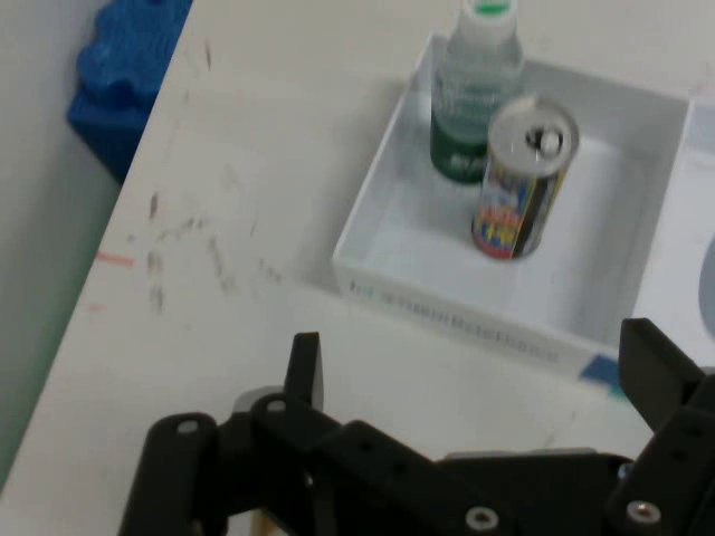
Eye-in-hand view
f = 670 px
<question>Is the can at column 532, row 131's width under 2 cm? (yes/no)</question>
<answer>No</answer>
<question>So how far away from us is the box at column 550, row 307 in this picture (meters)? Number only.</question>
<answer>0.48</answer>
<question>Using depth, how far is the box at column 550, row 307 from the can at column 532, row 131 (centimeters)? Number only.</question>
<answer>14</answer>
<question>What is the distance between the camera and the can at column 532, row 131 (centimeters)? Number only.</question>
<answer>40</answer>
